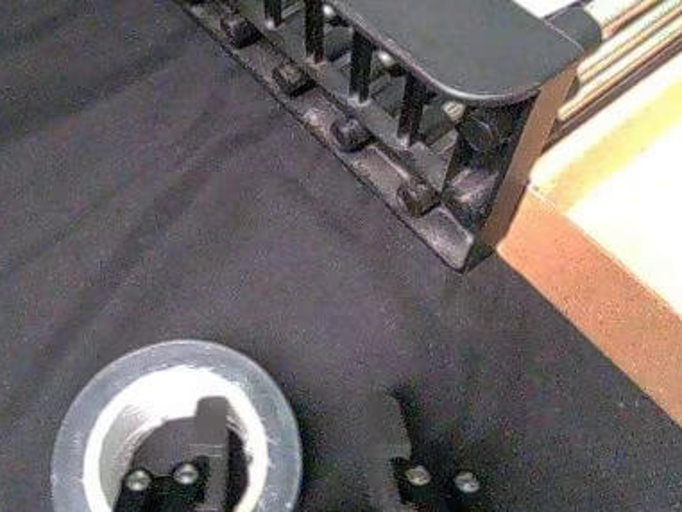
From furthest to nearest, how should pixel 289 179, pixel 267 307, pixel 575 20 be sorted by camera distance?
1. pixel 289 179
2. pixel 267 307
3. pixel 575 20

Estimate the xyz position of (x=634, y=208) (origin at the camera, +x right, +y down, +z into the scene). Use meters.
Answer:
(0.092, -0.015, 0.231)

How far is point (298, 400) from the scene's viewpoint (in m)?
0.200

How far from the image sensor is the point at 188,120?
0.249m

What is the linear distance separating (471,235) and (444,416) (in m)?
0.050

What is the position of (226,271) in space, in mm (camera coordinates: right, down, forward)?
(-36, 5, 219)

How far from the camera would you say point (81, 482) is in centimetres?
17.2

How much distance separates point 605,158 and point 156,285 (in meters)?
0.142

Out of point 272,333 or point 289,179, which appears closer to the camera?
point 272,333

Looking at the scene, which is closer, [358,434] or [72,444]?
[72,444]

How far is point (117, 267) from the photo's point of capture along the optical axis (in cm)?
21.9

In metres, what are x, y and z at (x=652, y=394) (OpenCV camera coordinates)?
(0.083, 0.037, 0.201)

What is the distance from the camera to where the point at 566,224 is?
0.615ft

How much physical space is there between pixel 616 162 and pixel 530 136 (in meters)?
0.079

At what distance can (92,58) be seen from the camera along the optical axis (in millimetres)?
264

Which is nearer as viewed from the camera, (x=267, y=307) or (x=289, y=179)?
(x=267, y=307)

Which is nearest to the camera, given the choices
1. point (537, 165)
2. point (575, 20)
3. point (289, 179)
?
point (575, 20)

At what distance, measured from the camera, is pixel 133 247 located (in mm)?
223

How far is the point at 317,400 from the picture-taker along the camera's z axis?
200 mm

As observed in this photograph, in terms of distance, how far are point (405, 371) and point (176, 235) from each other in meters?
0.084

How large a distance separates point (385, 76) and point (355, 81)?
24mm

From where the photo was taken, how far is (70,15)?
0.276m
